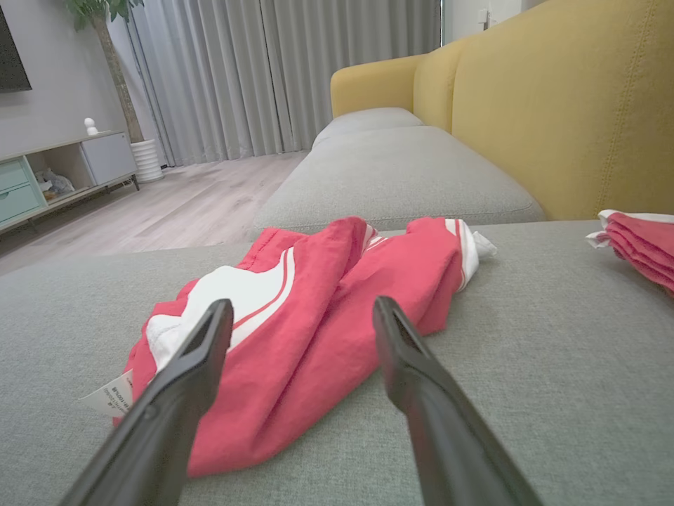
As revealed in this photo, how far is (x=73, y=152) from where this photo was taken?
2320 mm

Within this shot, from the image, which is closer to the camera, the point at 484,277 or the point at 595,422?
the point at 595,422

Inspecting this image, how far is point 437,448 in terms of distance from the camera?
0.064m

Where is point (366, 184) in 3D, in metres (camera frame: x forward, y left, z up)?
(0.730, -0.059, 0.139)

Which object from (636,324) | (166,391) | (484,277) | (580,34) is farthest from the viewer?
(580,34)

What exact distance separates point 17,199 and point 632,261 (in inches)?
102.14

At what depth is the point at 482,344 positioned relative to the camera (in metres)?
0.243

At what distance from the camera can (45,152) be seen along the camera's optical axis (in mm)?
2314

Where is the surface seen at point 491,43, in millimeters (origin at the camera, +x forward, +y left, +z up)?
(1052, -429, 585)

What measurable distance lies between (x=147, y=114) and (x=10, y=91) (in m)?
1.593

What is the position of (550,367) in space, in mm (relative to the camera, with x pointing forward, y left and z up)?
(222, -132, -72)

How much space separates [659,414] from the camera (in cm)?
19.0

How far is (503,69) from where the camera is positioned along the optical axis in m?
0.917

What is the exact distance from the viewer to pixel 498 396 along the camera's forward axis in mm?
206

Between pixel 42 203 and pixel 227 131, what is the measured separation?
6.921 feet

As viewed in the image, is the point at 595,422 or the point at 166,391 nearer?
the point at 166,391

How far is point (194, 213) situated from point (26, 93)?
1616mm

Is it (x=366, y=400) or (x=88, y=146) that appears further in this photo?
(x=88, y=146)

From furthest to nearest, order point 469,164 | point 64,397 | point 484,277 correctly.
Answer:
point 469,164 → point 484,277 → point 64,397

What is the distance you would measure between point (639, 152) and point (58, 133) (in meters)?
3.292

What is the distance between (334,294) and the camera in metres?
0.255

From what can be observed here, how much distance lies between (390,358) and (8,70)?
3.141 meters

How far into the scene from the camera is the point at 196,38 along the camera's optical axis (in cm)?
337.5
